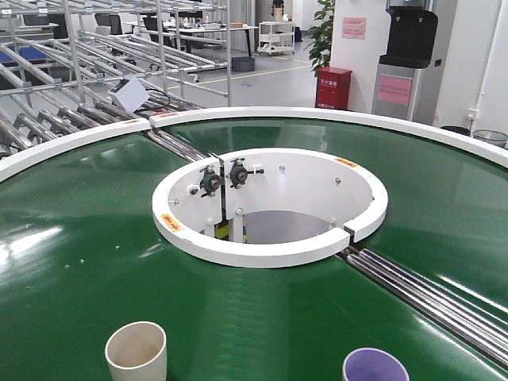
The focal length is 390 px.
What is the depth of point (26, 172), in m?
1.26
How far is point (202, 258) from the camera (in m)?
0.84
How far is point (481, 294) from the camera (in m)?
0.76
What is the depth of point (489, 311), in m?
0.72
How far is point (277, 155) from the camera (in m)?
1.33
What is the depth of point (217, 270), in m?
0.82
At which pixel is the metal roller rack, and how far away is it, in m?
(76, 66), 2.232 m
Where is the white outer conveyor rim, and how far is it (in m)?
(12, 162), 1.240 m
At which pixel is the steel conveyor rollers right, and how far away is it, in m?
(436, 304), 0.744 m
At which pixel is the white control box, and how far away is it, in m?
(132, 94), 2.047 m
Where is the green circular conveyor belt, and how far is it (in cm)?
(84, 255), 88.1 cm
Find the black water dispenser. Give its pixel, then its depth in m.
(398, 101), 3.320 m
